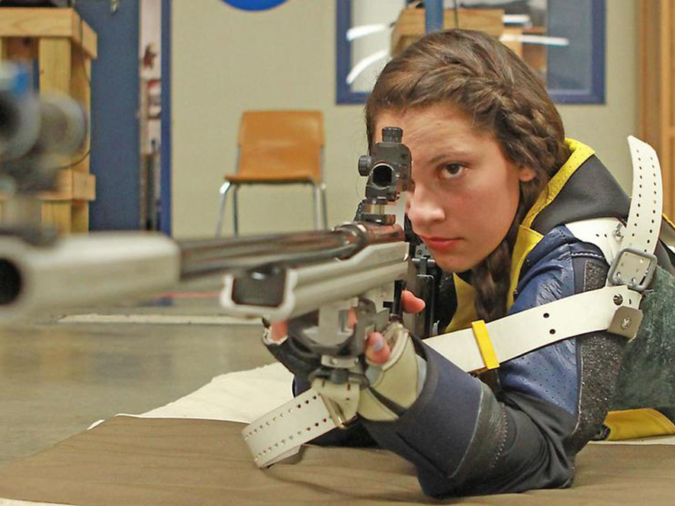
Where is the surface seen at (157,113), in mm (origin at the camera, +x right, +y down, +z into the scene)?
(-1135, -882, 5705)

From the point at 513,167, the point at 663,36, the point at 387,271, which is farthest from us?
the point at 663,36

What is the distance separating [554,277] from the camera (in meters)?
1.10

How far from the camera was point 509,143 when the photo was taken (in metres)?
1.14

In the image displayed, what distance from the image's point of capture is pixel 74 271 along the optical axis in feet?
1.62

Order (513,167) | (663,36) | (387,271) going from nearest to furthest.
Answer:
(387,271) → (513,167) → (663,36)

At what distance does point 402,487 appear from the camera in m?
1.12

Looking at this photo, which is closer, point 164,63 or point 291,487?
point 291,487

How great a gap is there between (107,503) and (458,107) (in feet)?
2.08

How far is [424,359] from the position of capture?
0.95 metres

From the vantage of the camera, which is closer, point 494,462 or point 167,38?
point 494,462

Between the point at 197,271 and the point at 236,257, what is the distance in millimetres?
54

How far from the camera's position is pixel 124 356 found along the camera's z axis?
2.61 meters

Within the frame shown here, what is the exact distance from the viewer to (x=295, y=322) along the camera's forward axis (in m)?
0.84

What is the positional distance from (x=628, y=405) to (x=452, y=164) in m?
0.49

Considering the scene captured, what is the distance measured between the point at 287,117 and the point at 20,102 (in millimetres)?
4615

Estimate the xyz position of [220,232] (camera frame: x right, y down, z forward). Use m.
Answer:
(-0.66, -0.12, 5.11)

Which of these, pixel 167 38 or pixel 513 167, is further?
pixel 167 38

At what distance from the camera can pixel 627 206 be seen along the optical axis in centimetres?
117

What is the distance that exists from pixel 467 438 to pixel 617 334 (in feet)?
0.88

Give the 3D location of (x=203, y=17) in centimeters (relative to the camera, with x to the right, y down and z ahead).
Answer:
(-82, -144, 552)

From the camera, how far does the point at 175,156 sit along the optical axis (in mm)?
5572

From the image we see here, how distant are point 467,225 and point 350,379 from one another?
35 centimetres
